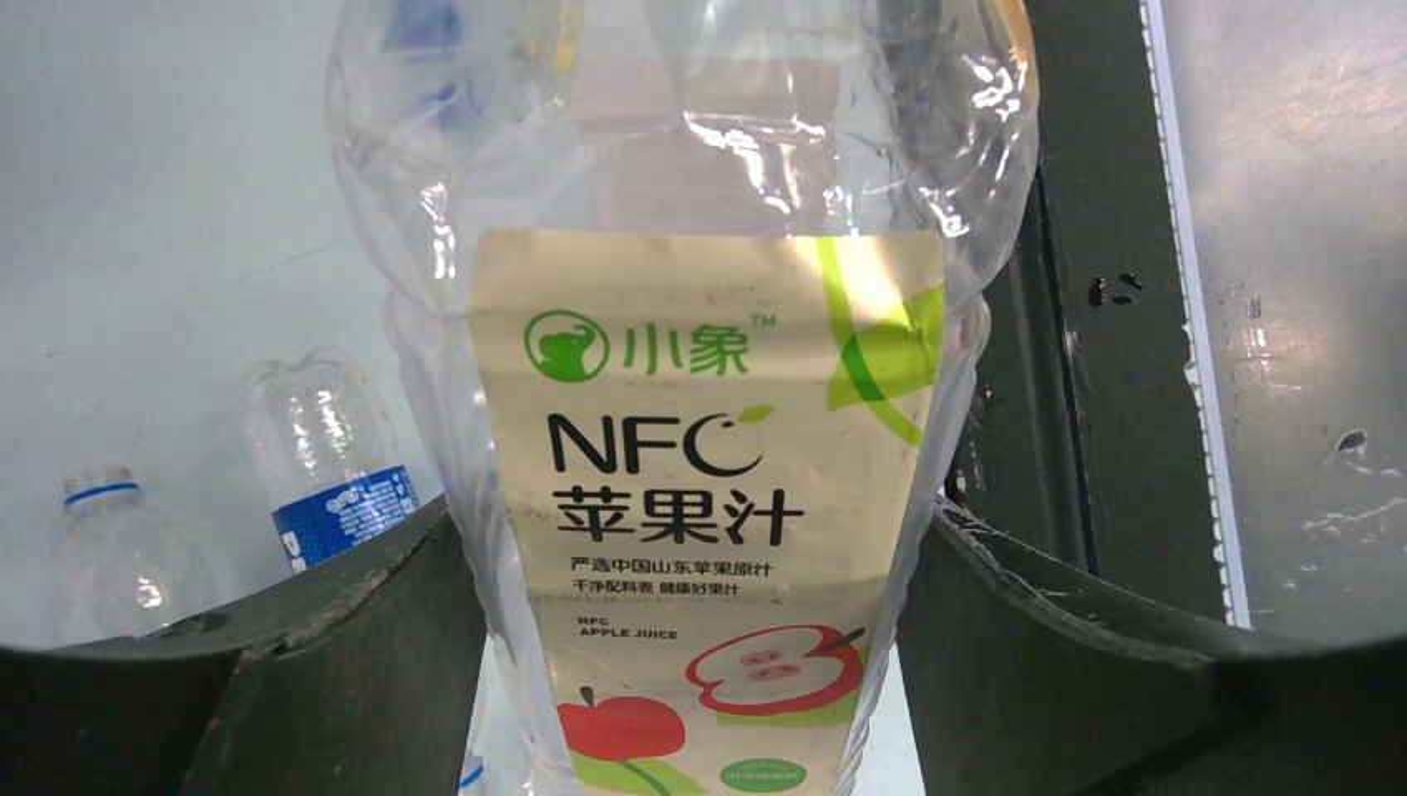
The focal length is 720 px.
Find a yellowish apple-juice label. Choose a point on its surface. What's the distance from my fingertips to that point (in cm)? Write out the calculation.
Where the fingertips would meet: pixel (696, 484), depth ~ 14.9 cm
Yellowish apple-juice label: pixel (710, 365), depth ~ 7.7 cm
Ahead = object depth - fingertip depth = 7.7 - 14.9 = -7.2 cm
Right of the fingertips ~ 0.3 cm
Down from the fingertips ~ -2.1 cm
Distance = sqrt(ahead**2 + right**2 + down**2) = sqrt((-7.2)**2 + 0.3**2 + (-2.1)**2) = 7.5 cm
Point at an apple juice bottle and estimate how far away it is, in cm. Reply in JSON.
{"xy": [686, 191], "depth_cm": 7.0}
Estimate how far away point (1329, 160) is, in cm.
34.0
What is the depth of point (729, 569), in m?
0.097
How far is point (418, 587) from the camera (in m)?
0.100
